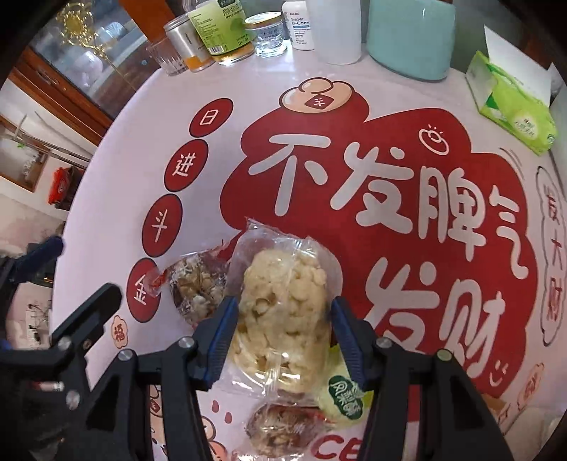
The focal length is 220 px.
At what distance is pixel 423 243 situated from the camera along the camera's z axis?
0.13 metres

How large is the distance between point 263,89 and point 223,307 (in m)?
0.23

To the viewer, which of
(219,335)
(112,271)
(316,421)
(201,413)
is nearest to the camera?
(219,335)

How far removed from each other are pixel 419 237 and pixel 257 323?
4.86 inches

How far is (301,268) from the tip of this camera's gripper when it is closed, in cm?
2.9

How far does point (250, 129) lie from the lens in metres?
0.19

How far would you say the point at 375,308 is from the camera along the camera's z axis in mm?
132

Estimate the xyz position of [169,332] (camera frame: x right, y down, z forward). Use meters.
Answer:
(-0.100, 0.076, 0.159)

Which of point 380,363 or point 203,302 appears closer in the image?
point 380,363

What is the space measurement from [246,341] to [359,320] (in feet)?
0.20

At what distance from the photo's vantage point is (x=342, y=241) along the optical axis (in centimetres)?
14.7

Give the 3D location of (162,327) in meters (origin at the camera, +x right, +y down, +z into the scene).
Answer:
(-0.109, 0.074, 0.162)

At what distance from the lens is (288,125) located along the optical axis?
17.9cm

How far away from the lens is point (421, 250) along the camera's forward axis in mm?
133

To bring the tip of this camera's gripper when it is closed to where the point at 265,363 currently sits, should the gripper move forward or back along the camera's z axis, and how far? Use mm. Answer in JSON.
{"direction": "back", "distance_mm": 25}

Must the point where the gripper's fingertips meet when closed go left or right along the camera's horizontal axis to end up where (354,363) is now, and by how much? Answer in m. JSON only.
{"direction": "right", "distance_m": 0.028}

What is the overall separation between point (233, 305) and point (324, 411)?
91 mm

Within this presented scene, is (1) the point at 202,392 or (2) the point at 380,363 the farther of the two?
(1) the point at 202,392

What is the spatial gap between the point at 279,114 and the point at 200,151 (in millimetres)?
88

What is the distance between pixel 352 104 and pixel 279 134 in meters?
0.08

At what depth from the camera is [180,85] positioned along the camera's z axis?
24.7 centimetres

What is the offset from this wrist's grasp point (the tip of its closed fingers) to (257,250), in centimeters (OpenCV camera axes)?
(-1.7, -3.3, 0.0)

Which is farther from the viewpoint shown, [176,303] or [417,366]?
[176,303]

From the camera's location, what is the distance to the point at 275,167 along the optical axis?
0.560 feet

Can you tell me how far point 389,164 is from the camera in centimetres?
15.1

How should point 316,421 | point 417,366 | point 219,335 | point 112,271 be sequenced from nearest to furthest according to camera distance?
point 417,366
point 219,335
point 316,421
point 112,271

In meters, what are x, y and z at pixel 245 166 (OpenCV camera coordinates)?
(-0.034, -0.067, 0.178)
